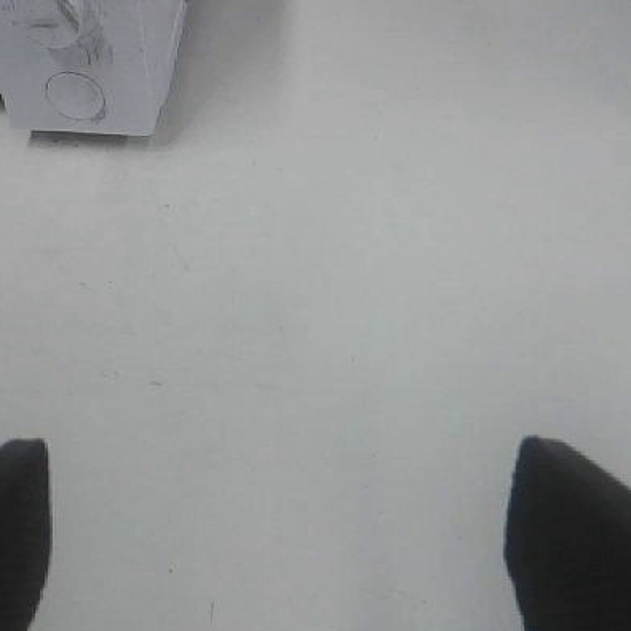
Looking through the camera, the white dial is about 43.2 centimetres away.
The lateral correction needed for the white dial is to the left.
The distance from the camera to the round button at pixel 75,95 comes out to 49.4 centimetres.
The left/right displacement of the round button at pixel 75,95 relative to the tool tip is 11.9 centimetres left.
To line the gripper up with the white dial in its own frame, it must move 5.7 centimetres up.
